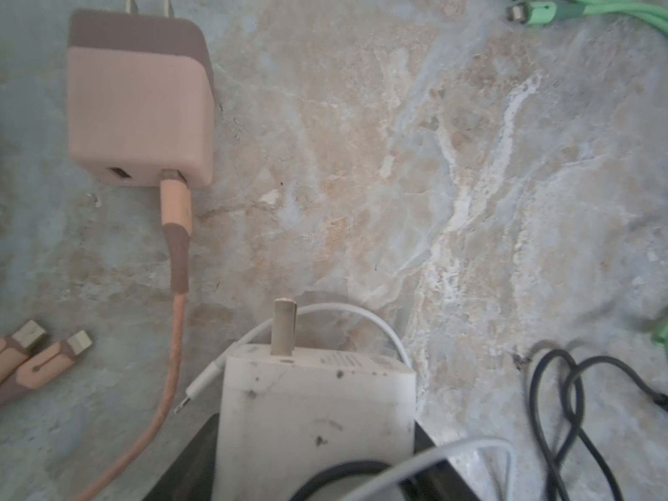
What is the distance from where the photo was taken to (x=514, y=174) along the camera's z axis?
0.480 ft

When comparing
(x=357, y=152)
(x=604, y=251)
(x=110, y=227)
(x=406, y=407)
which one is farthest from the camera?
(x=604, y=251)

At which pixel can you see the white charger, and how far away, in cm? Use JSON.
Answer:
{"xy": [315, 407], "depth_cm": 7.0}

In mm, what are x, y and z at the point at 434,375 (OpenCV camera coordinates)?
(42, 51, 123)

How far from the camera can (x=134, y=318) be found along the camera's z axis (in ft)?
0.319

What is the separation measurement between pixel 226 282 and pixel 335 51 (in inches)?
4.27

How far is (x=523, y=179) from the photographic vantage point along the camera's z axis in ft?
0.483

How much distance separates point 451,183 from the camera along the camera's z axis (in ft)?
0.452

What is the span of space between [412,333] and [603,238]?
11.1cm

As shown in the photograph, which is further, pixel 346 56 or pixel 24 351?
pixel 346 56

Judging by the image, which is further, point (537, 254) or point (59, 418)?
point (537, 254)

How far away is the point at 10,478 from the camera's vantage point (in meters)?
0.082

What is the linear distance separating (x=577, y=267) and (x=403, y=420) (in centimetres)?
12.8

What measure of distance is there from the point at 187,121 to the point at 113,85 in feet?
0.080

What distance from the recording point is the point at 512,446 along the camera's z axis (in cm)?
12.6

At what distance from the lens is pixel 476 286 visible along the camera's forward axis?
134 millimetres

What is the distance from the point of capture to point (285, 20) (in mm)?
128

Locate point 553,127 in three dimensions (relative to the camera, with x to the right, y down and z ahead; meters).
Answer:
(0.109, -0.057, 0.156)
